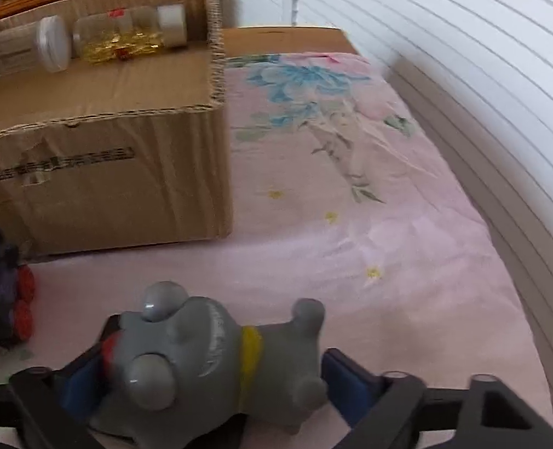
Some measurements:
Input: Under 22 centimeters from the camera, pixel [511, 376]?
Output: Yes.
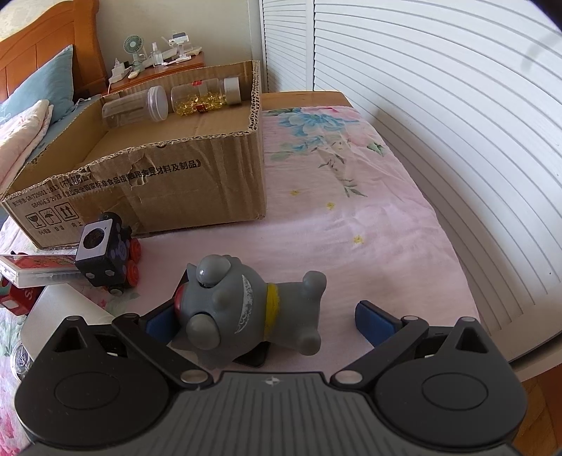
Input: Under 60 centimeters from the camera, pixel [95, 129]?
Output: Yes.
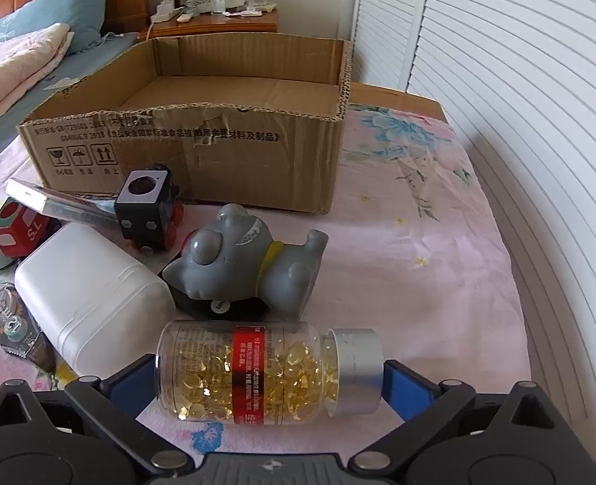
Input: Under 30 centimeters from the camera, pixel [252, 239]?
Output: Yes.
